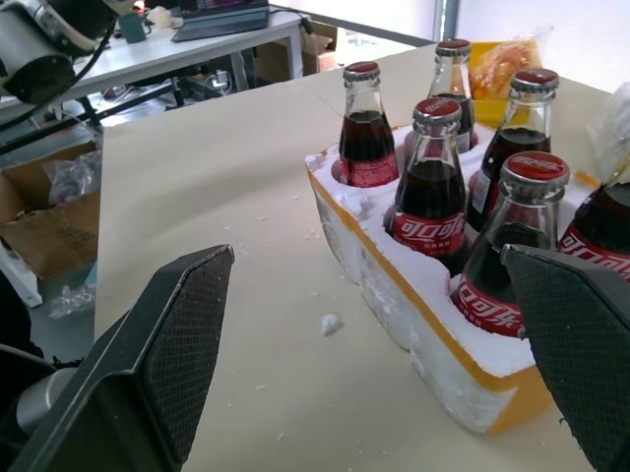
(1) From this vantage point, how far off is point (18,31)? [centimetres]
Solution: About 32.0 centimetres.
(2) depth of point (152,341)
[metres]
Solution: About 0.060 metres.
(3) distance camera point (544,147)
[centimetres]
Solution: About 25.9 centimetres.
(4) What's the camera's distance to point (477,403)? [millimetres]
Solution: About 214 millimetres.
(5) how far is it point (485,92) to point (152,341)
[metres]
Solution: About 0.588 metres.
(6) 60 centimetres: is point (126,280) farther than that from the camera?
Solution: No.
